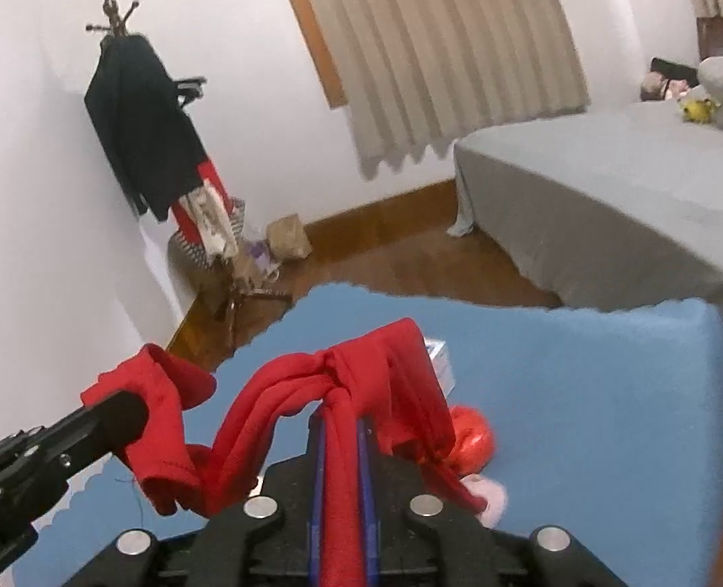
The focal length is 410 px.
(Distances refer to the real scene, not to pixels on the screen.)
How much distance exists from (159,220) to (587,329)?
162.9 centimetres

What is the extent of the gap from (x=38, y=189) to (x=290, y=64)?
5.265ft

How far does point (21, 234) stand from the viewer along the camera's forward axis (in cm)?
86.9

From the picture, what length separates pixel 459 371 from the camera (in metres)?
0.400

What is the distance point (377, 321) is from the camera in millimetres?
536

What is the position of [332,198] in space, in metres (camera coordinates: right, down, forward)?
(-0.171, -0.583, 2.480)

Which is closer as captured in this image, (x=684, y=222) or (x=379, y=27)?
(x=684, y=222)

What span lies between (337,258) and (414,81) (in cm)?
113.5

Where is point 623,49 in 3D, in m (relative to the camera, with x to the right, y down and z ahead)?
(1.882, -1.775, 2.109)

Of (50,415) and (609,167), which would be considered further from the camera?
(609,167)

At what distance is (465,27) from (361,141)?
966mm

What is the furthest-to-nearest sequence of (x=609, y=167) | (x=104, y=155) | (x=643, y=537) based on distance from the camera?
(x=104, y=155) → (x=609, y=167) → (x=643, y=537)

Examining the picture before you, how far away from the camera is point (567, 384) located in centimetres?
33.3

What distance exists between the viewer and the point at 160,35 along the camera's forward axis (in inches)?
73.41

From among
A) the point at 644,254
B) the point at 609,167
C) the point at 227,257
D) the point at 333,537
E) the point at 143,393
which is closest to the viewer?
the point at 333,537

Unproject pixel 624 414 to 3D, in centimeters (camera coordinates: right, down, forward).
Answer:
(21.8, 9.5, 27.9)

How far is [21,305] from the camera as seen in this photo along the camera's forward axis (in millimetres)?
818

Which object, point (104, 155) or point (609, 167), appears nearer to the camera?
point (609, 167)

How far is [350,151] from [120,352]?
5.626 ft

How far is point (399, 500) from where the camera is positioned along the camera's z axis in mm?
75

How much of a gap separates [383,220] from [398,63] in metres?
0.963

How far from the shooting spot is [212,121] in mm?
2178

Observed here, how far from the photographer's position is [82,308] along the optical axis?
1.098 m
